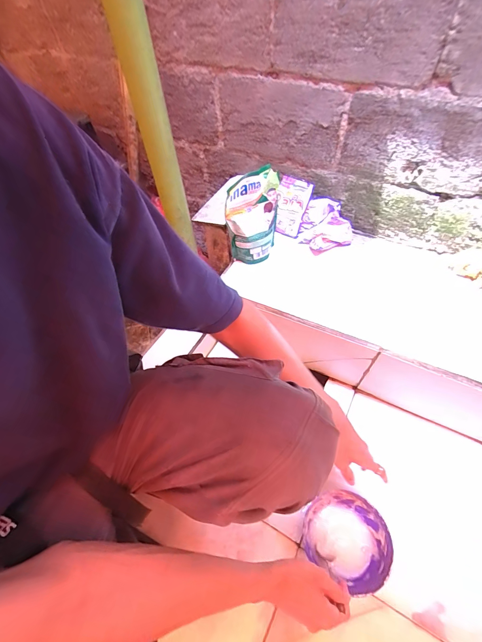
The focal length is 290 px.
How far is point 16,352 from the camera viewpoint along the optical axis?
20.3cm

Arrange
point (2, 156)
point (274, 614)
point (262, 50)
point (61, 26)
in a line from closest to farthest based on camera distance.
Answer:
point (2, 156), point (274, 614), point (262, 50), point (61, 26)

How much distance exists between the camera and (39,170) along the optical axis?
0.180 metres

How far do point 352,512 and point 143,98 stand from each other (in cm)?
86.0

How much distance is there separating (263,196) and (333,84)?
25.6 cm

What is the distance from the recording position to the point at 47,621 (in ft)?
0.697

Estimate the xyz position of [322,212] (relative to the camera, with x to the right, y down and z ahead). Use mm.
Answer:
(219, -290, 793)

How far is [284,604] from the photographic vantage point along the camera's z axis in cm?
38.4

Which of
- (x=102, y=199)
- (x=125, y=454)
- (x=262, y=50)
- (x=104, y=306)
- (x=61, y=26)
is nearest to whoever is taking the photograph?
(x=102, y=199)

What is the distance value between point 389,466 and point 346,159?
0.736 meters

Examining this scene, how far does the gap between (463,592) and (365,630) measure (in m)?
0.199

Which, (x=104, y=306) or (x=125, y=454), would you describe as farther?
(x=125, y=454)

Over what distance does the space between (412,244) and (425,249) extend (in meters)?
0.032

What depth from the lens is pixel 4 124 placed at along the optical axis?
0.165m

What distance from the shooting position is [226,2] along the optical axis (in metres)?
0.592

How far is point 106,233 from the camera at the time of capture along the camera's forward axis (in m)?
0.225

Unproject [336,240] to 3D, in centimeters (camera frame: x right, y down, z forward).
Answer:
(25.2, -21.3, 77.6)

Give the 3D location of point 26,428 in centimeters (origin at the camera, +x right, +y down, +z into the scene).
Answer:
(-17.7, 8.9, 24.2)

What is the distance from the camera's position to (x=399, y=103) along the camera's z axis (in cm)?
59.8

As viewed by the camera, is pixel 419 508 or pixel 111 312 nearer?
pixel 111 312

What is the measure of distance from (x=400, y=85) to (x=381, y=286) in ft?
1.420

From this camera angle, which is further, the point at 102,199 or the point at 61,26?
the point at 61,26

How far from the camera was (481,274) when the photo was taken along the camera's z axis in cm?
65.6
